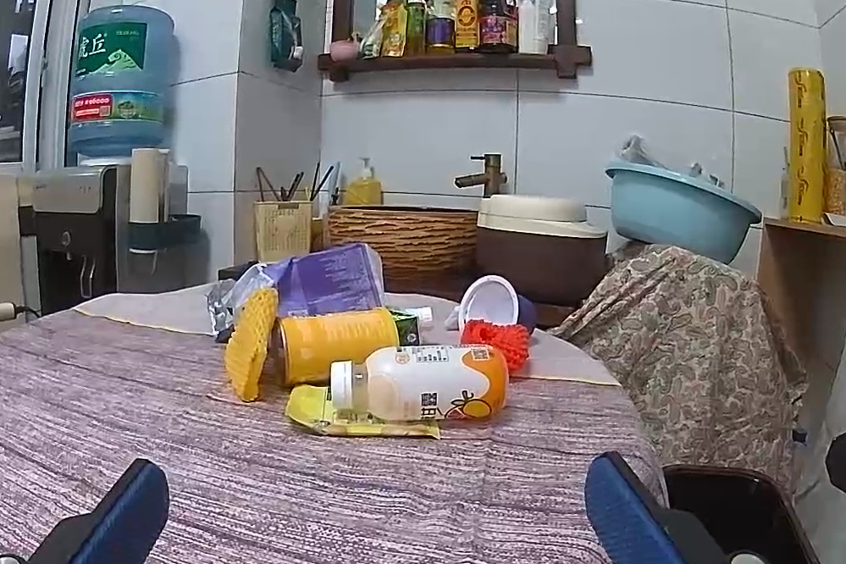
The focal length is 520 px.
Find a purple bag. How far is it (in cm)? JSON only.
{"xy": [329, 276], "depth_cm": 55.1}
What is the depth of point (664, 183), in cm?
83.1
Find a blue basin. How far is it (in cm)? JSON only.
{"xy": [681, 208], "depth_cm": 82.1}
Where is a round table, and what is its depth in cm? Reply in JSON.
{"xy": [249, 547], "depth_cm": 25.9}
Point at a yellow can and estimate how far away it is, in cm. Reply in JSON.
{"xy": [334, 344], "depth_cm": 47.1}
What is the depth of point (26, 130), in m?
1.096
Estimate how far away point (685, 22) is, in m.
1.030
